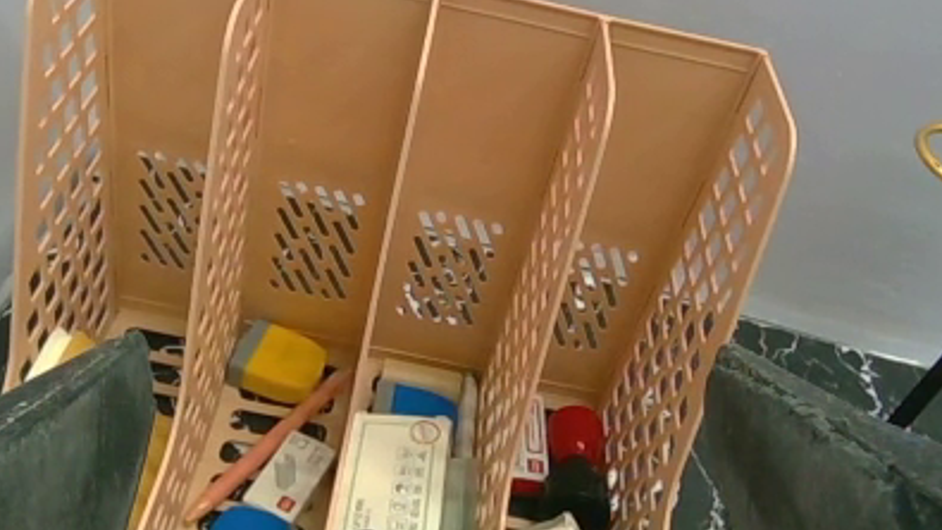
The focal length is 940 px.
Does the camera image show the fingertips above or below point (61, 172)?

below

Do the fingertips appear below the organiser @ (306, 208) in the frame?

yes

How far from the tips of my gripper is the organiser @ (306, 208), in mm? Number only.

391

